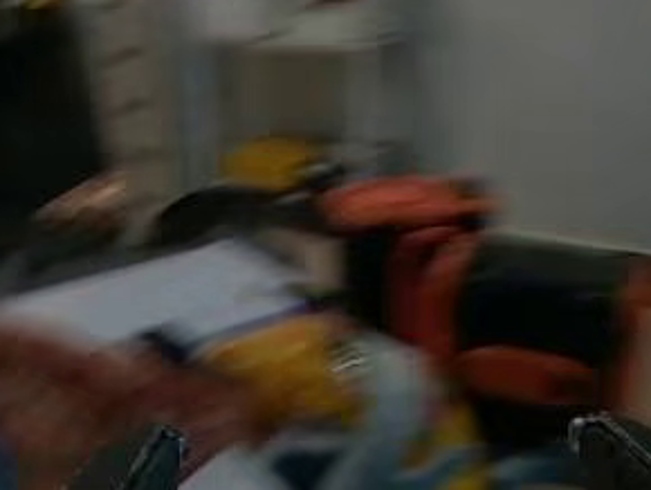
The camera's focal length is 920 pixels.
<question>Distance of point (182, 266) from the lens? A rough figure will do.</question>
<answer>I'd estimate 0.48 m.</answer>
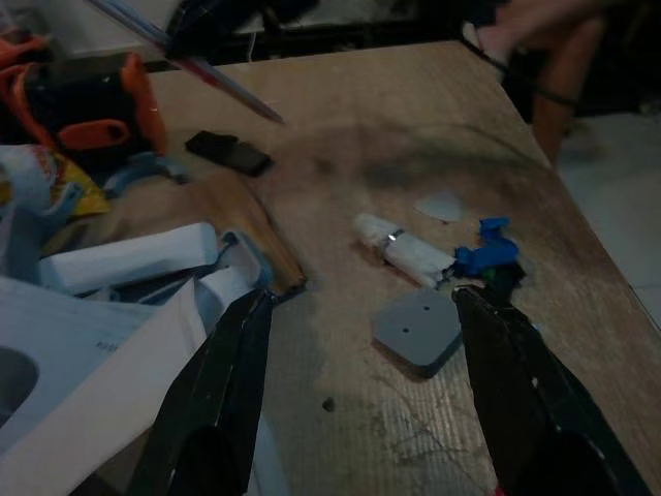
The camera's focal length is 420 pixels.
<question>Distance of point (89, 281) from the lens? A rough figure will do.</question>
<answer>I'd estimate 0.25 m.</answer>
